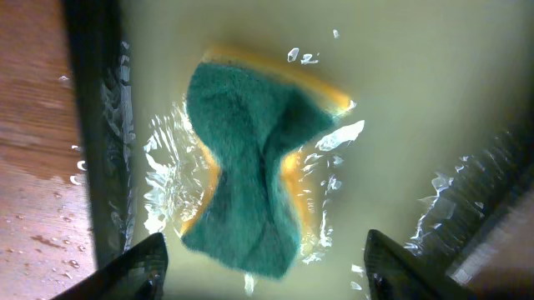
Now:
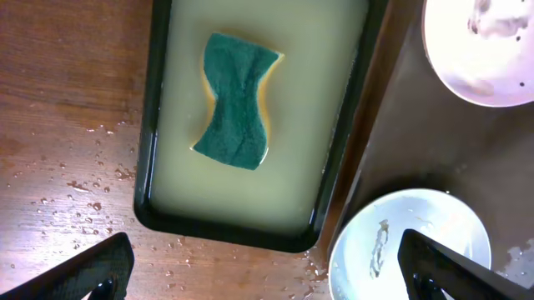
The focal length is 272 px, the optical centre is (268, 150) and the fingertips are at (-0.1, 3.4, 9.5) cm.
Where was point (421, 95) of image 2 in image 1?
out of view
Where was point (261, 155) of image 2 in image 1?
[291, 259]
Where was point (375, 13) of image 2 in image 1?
out of view
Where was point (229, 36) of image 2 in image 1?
[236, 67]
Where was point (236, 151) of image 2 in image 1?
[250, 251]
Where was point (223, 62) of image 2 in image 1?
[225, 120]
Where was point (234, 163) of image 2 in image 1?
[247, 268]
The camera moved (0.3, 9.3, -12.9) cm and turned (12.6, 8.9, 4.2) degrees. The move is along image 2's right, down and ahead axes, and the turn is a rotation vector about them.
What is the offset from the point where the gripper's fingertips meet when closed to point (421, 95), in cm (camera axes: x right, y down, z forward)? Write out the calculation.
In image 1: out of view, so can't triangulate
Depth by eye ≈ 28.6 cm
Right of the camera ≈ 16.3 cm
Down from the camera ≈ -5.9 cm
Offset = (right, down, depth) - fingertips = (16.3, -5.9, 28.6) - (-0.1, 3.4, 9.5) = (16.4, -9.3, 19.1) cm
Would the fingertips close on that exact spot? no
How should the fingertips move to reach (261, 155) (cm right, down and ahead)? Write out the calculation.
In image 1: (291, 259)
Lens distortion: small
With the camera's turn undone = (291, 259) rotated by (-12.6, -8.9, -4.2) degrees = (260, 335)
Shift in y = 335 - 155 = 180 px
Pixels from centre = 335 - 150 = 185 px
Depth = (focal length × move down - pixels from centre × move ahead) / shift = (272 × 9.3 - 185 × (-12.9)) / 180 = (2529.6 - (-2386.5)) / 180 = 4916.1 / 180 = 27.3 cm
Right of the camera = (x - centre x) × depth / focal length = (261 - 268) × 27.3 / 272 = -0.7 cm
Down from the camera = (y - centre y) × depth / focal length = (155 - 150) × 27.3 / 272 = 0.5 cm
Offset = (right, down, depth) - fingertips = (-0.7, 0.5, 27.3) - (-0.1, 3.4, 9.5) = (-0.6, -2.9, 17.8) cm
Would the fingertips close on that exact spot? no
